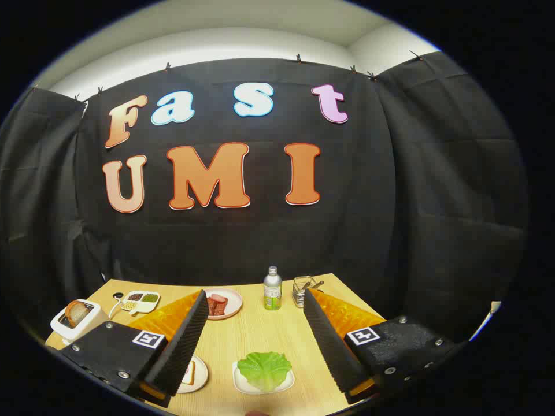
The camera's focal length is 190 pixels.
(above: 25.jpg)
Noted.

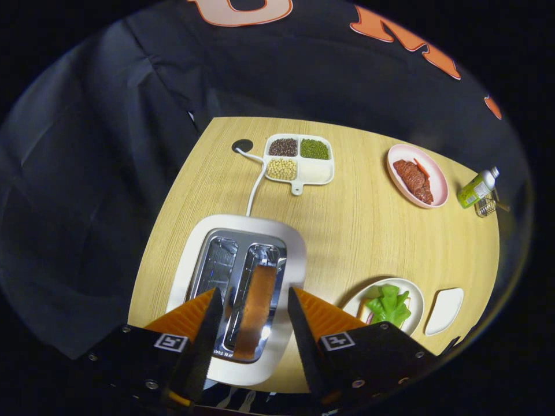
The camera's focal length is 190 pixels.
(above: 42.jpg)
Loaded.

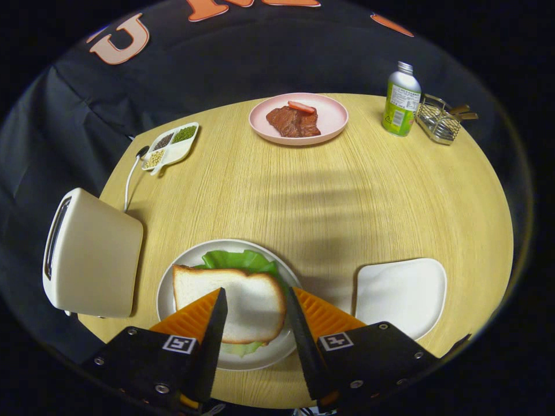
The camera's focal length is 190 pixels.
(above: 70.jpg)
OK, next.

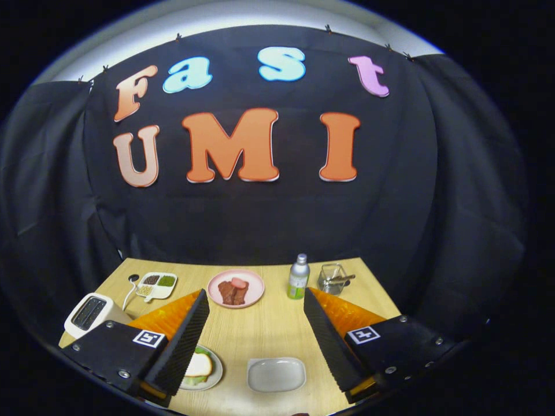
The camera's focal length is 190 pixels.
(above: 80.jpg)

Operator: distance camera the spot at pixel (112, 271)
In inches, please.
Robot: approx. 31.7 inches
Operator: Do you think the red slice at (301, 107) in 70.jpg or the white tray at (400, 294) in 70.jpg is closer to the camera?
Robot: the white tray
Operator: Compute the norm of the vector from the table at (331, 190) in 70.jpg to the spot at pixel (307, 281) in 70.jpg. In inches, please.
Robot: approx. 6.1 inches
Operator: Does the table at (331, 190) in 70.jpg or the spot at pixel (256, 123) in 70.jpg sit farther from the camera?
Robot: the spot at pixel (256, 123) in 70.jpg
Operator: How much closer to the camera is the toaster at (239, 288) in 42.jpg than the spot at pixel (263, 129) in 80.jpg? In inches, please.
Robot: 19.1 inches
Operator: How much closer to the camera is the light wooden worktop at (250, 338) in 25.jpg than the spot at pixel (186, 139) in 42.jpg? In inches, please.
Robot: 12.6 inches
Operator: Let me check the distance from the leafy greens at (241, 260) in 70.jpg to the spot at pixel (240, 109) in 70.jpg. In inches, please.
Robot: approx. 19.0 inches
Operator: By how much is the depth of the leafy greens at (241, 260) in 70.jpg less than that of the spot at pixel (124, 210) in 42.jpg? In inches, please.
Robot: 14.1 inches
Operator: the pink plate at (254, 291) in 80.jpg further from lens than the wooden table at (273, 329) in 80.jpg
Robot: yes
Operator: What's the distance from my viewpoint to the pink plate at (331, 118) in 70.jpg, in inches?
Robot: approx. 14.5 inches
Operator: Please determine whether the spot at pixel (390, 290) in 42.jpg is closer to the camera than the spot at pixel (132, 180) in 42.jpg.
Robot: yes
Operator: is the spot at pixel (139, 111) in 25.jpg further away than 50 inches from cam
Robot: no
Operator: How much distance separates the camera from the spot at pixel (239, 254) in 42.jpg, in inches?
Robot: approx. 7.0 inches
